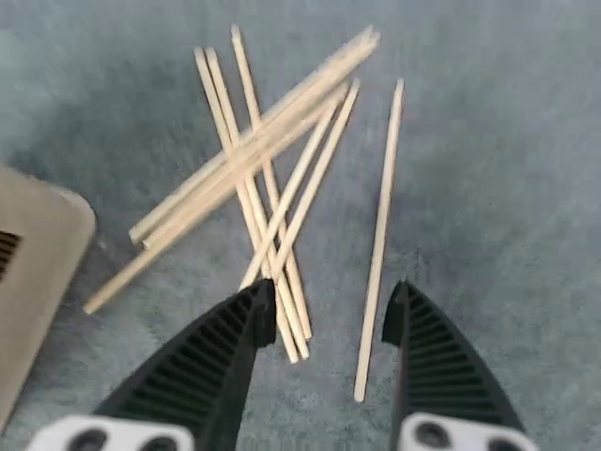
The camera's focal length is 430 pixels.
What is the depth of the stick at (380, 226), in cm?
25.4
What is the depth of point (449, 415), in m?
0.081
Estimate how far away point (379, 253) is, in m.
0.248
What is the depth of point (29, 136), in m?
0.248
